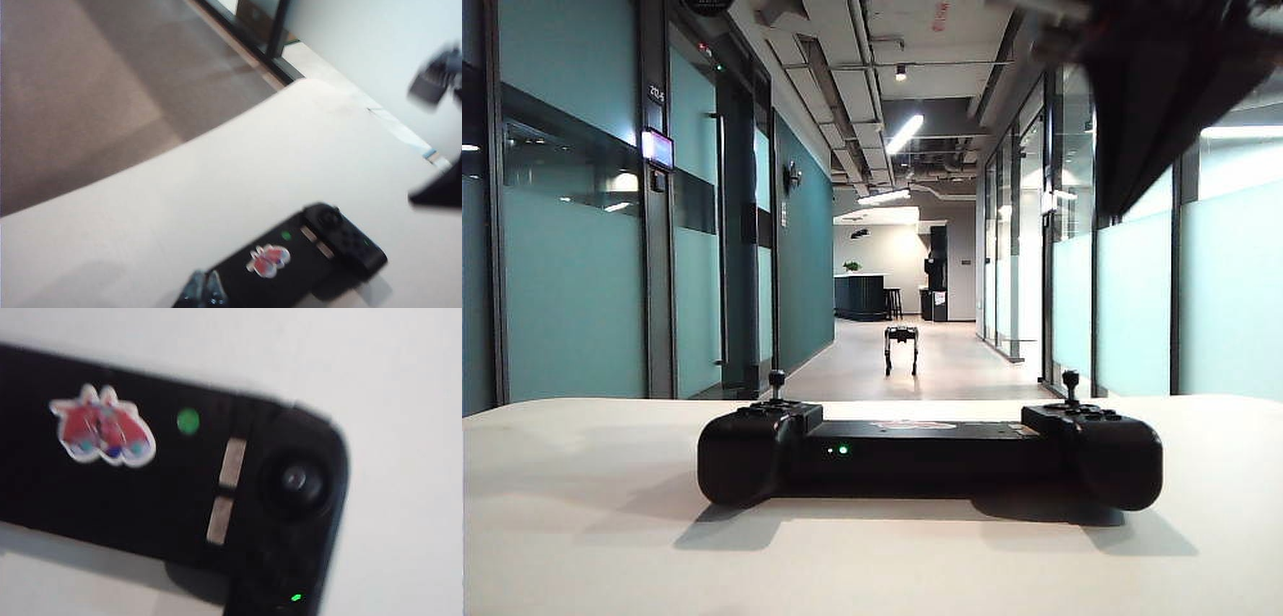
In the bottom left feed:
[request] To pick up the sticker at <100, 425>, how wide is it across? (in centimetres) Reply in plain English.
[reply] About 3.6 centimeters.
